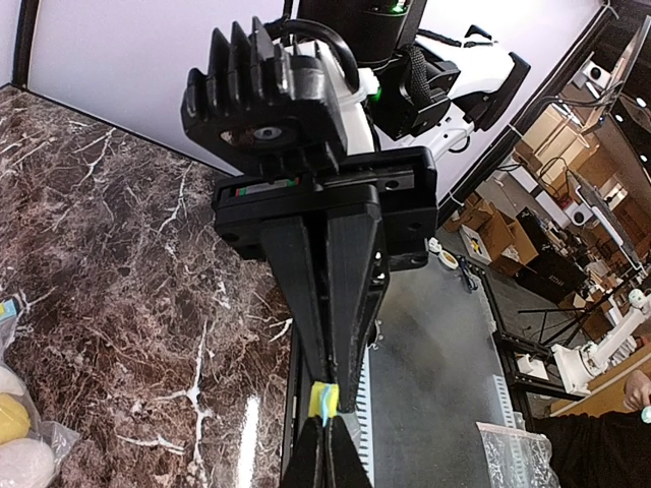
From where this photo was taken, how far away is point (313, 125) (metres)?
about 0.087 m

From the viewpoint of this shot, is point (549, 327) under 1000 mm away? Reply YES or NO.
NO

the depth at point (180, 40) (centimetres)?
about 52.2 cm

